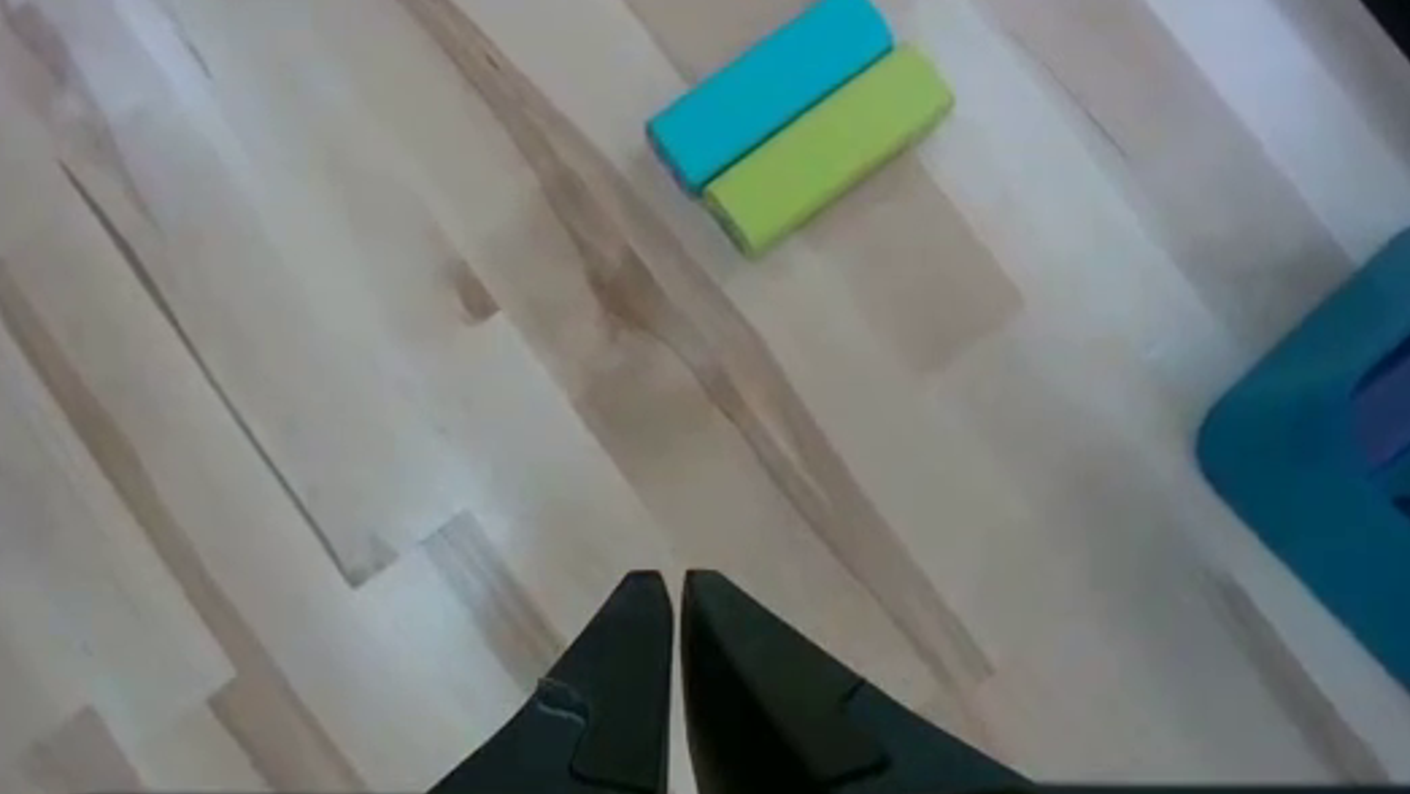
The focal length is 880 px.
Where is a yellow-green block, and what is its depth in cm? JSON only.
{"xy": [787, 179], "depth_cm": 25.8}
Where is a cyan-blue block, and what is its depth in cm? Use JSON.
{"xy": [817, 52], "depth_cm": 26.0}
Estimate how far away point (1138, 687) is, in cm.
26.1
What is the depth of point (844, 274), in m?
0.270
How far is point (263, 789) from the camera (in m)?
0.268
